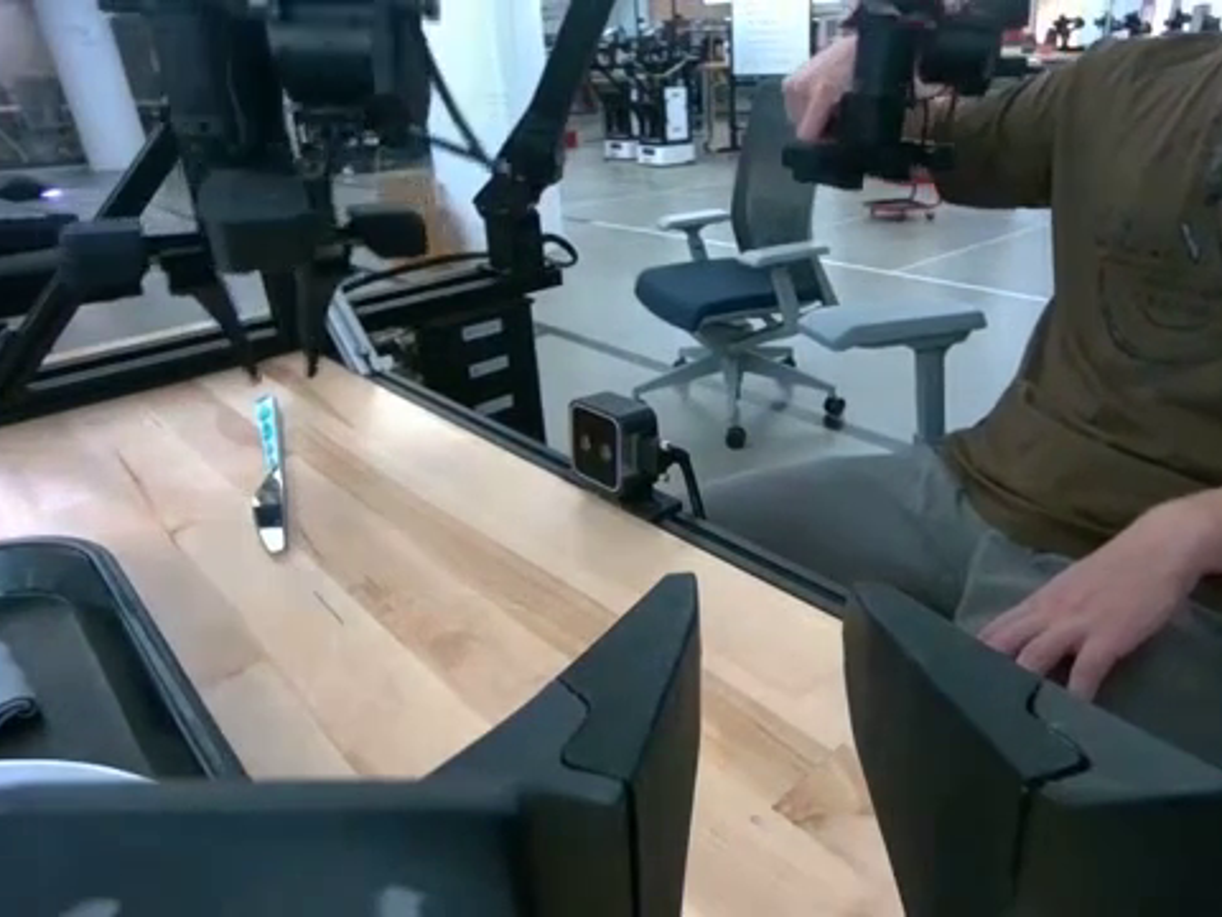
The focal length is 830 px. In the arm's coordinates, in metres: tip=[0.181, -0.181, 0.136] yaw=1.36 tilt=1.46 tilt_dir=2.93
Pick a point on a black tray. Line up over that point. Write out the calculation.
Black tray: at (126, 722)
Spot straight below the gripper: below the image
Offset right in the image ≈ -0.232 m
Offset up in the image ≈ 0.146 m
Image right, in the arm's axes = (cos(yaw), sin(yaw)) = (cos(1.36), sin(1.36)) = (0.209, 0.978)
Image up, in the arm's axes = (-sin(yaw), cos(yaw)) = (-0.978, 0.209)
Move = offset right × image right + offset up × image up = -0.232 × (0.209, 0.978) + 0.146 × (-0.978, 0.209) = (-0.191, -0.196) m
Target = tip + move = (0.181, -0.181) + (-0.191, -0.196) = (-0.010, -0.377) m
Length of the move = √((-0.191)² + (-0.196)²) = 0.274 m
Lined up before the move (within 0.02 m)? 0.274 ≥ 0.02, so no
